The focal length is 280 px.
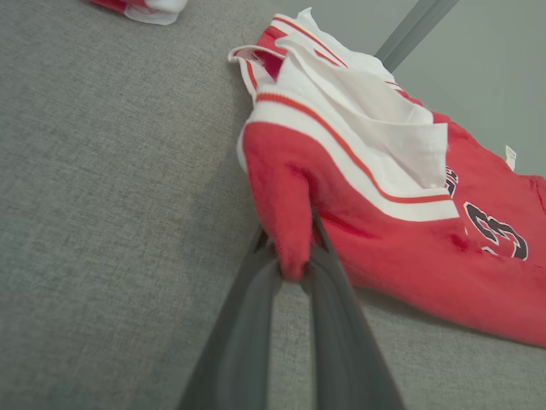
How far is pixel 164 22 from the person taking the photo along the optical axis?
171 mm

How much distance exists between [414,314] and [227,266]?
0.368ft

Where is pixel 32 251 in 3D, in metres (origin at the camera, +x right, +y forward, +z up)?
(-0.082, 0.095, -0.016)

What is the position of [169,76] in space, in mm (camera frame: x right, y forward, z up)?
(-58, 155, 72)

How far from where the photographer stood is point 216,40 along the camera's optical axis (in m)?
0.191

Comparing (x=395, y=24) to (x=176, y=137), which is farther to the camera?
(x=395, y=24)

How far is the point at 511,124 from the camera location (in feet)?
2.227

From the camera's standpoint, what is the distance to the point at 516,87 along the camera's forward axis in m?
0.608

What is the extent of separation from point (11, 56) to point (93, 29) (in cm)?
4.4

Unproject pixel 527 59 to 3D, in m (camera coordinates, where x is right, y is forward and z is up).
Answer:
(0.562, 0.559, 0.321)

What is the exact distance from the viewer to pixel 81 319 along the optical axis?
9.3 cm

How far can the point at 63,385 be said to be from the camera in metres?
0.085

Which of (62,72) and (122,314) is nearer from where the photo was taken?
(122,314)

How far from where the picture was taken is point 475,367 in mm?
158

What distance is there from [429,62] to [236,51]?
0.614 m

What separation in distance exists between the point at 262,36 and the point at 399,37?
1.767ft

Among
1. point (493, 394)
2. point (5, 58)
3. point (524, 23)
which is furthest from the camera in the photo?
point (524, 23)

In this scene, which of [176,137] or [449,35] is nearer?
[176,137]

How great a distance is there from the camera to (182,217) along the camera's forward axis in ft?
0.403

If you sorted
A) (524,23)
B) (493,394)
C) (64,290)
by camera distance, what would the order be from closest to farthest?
1. (64,290)
2. (493,394)
3. (524,23)

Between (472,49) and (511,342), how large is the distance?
0.641 m

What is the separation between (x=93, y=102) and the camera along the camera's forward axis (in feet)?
0.418

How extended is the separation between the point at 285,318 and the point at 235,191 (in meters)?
0.064
